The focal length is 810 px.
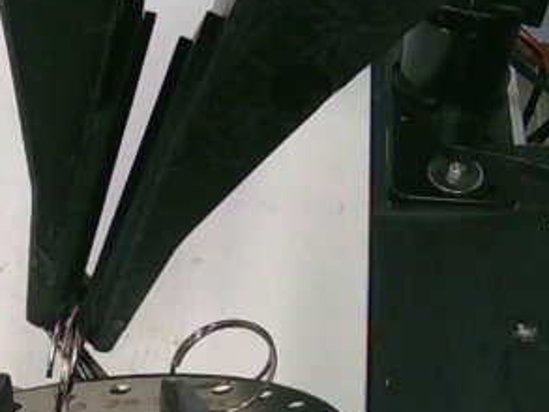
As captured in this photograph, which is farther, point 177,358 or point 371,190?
point 371,190

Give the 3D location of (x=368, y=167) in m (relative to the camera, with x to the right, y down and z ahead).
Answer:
(0.053, -0.022, 0.513)

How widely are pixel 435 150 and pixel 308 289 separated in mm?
125

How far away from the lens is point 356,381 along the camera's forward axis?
0.415 metres

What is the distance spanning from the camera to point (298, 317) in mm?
439

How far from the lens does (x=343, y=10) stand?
9.7 centimetres

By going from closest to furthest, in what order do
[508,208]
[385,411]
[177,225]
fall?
[177,225]
[385,411]
[508,208]

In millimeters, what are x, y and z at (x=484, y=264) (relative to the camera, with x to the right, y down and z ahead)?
(109, 33, 464)

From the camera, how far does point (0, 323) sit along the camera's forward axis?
0.428 m

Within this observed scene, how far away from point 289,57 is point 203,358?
32.9cm

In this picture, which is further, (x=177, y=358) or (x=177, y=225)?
(x=177, y=358)

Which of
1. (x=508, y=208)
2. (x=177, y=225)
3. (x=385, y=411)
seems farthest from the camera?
(x=508, y=208)

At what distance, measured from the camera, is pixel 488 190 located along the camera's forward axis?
496mm

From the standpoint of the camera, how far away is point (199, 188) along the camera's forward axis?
0.130 meters

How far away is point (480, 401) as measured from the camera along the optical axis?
409 millimetres

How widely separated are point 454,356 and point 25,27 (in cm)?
35.4

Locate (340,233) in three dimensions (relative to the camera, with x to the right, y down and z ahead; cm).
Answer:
(3.5, 1.6, 47.8)

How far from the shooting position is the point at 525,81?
565 mm

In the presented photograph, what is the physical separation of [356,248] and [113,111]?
35.9cm

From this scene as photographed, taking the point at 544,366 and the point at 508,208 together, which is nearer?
the point at 544,366

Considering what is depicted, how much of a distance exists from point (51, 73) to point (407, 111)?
43.4 centimetres

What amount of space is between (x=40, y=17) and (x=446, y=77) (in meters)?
0.432

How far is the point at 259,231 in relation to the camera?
47.6 centimetres
